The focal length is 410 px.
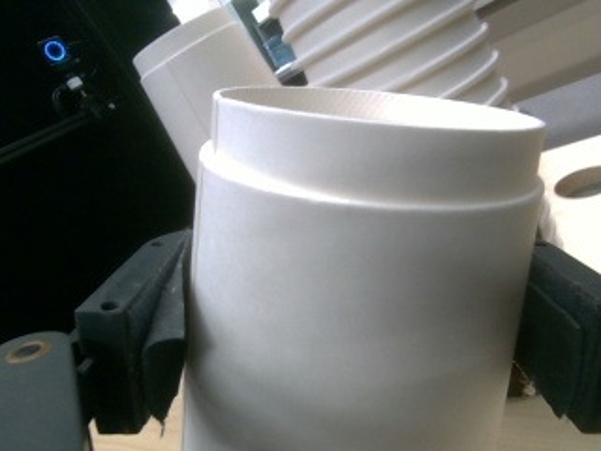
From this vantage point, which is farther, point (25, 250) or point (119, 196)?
point (119, 196)

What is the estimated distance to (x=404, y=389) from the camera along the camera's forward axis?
0.065m

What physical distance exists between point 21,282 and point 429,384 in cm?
148.3

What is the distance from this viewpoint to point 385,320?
61 millimetres

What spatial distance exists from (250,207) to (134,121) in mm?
1599

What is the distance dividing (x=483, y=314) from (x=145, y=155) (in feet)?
5.300

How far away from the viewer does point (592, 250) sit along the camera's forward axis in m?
0.275

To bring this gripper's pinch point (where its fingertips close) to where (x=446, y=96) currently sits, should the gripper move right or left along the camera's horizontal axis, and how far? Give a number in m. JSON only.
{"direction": "right", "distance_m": 0.050}

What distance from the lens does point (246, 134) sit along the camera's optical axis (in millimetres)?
61

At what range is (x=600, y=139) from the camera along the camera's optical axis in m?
0.383

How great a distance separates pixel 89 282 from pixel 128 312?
150.9 centimetres

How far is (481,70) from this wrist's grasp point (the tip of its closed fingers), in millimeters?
113

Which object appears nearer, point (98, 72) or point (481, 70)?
point (481, 70)

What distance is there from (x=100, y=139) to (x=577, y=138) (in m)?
1.850

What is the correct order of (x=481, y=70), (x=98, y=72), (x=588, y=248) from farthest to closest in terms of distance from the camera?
1. (x=98, y=72)
2. (x=588, y=248)
3. (x=481, y=70)

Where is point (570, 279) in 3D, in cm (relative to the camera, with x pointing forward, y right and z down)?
(7.2, 4.8, 1.0)

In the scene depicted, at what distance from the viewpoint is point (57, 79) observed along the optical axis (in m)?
1.354

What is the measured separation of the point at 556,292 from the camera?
0.074 m

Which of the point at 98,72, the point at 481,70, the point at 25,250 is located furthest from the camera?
the point at 98,72

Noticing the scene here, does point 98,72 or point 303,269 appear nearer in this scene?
point 303,269

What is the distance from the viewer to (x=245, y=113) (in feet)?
0.200

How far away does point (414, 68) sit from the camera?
16.8 cm

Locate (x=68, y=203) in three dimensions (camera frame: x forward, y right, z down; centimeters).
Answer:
(136.0, -77.1, -7.2)

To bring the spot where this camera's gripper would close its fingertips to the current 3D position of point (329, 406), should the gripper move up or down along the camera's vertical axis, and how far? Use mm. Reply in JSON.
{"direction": "down", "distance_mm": 22}

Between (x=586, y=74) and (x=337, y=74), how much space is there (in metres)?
1.500

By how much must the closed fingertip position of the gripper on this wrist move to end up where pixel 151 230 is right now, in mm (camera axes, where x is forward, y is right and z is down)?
(1450, -579, 11)

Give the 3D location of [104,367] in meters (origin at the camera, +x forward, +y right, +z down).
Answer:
(0.064, -0.031, 0.022)
